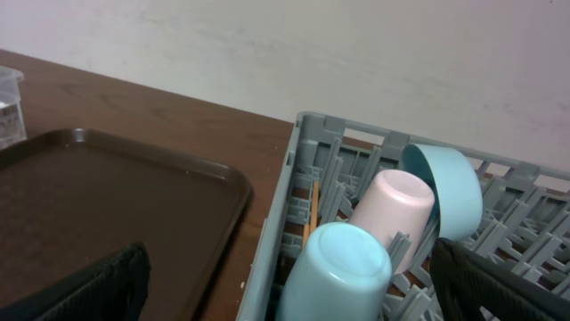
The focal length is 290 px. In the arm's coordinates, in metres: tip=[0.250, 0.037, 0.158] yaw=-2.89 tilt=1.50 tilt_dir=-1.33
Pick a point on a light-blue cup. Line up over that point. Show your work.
Light-blue cup: at (337, 283)
Where the gripper would land: below the image
Error right in the image ≈ 0.042 m
Error up in the image ≈ 0.047 m
Image right, in the arm's axes = (cos(yaw), sin(yaw)) = (cos(-2.89), sin(-2.89)) = (-0.969, -0.249)
Image up, in the arm's axes = (-sin(yaw), cos(yaw)) = (0.249, -0.969)
Move = error right × image right + error up × image up = 0.042 × (-0.969, -0.249) + 0.047 × (0.249, -0.969) = (-0.029, -0.056) m
Target = tip + move = (0.250, 0.037) + (-0.029, -0.056) = (0.221, -0.019) m
Distance to move = √((-0.029)² + (-0.056)²) = 0.063 m
Lined up already (within 0.02 m)? 0.063 ≥ 0.02, so no
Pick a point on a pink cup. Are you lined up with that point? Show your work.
Pink cup: at (393, 209)
Where the gripper would land: below the image
Error right in the image ≈ 0.111 m
Error up in the image ≈ 0.138 m
Image right, in the arm's axes = (cos(yaw), sin(yaw)) = (cos(-2.89), sin(-2.89)) = (-0.969, -0.249)
Image up, in the arm's axes = (-sin(yaw), cos(yaw)) = (0.249, -0.969)
Move = error right × image right + error up × image up = 0.111 × (-0.969, -0.249) + 0.138 × (0.249, -0.969) = (-0.073, -0.161) m
Target = tip + move = (0.250, 0.037) + (-0.073, -0.161) = (0.177, -0.124) m
Distance to move = √((-0.073)² + (-0.161)²) = 0.177 m
Lined up (within 0.02 m)? 0.177 ≥ 0.02, so no
